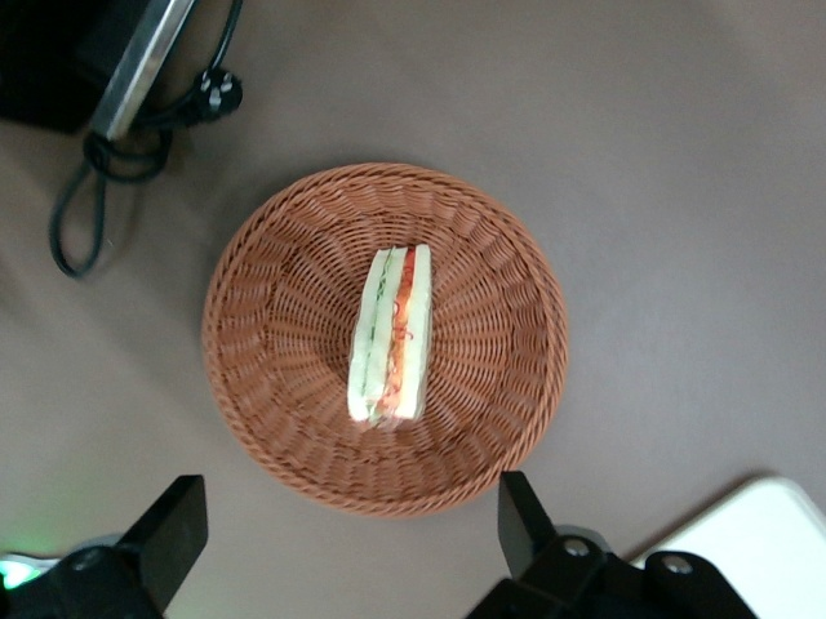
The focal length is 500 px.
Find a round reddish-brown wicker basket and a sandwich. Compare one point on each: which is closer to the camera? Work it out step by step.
Round reddish-brown wicker basket: pixel (278, 426), depth ≈ 44.7 cm
Sandwich: pixel (389, 335), depth ≈ 36.3 cm
Compare the depths: 36.3 < 44.7
Closer to the camera: sandwich
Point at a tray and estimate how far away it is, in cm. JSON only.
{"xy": [776, 524], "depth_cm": 47.7}
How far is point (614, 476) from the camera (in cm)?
47.5
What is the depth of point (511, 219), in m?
0.376
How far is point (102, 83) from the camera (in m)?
0.341
